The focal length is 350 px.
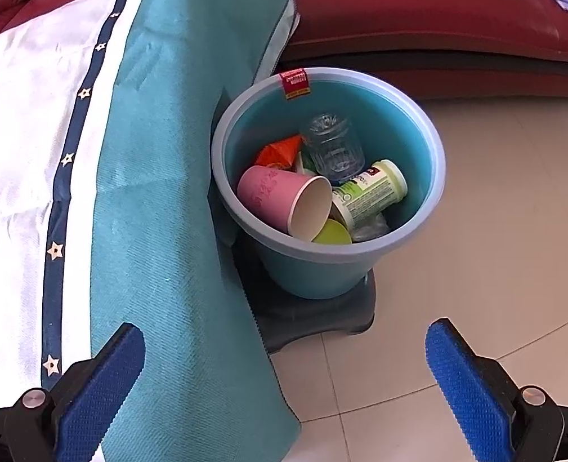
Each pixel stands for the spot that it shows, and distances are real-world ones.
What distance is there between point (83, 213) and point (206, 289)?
4.70 inches

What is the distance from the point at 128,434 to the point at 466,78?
0.879 m

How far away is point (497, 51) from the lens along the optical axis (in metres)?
0.589

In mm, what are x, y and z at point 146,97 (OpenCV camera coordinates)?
(-128, -124, 287)

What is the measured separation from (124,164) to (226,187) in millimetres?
93

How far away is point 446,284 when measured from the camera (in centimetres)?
68.8

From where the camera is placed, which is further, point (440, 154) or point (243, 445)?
point (440, 154)

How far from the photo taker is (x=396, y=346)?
25.32 inches

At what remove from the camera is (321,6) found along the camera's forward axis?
491mm

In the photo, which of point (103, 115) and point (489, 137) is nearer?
point (103, 115)

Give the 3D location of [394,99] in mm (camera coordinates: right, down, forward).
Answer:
(123, -146, 352)

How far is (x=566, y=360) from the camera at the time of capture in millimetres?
585

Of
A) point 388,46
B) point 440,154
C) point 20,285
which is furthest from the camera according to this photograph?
point 388,46

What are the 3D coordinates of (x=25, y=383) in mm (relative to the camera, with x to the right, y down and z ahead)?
(-195, 115, 187)

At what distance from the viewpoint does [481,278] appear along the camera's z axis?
27.14 inches

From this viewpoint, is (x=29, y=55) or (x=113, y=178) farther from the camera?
(x=29, y=55)

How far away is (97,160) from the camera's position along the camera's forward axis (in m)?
0.260

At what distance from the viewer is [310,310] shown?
53.2 centimetres

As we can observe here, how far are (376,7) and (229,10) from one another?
0.254 m

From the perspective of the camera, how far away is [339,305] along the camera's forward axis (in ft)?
1.768

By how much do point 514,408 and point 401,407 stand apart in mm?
636

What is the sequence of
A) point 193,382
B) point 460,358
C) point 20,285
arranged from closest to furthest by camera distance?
point 460,358, point 193,382, point 20,285

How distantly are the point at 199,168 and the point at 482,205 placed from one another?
750 millimetres
